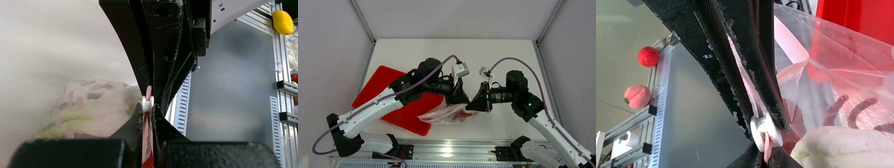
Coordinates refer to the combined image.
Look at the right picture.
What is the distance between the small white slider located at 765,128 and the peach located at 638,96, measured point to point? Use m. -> 0.817
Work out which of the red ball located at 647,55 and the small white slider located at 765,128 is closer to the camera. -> small white slider
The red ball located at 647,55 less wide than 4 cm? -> No
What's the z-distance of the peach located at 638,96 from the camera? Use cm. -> 83.4
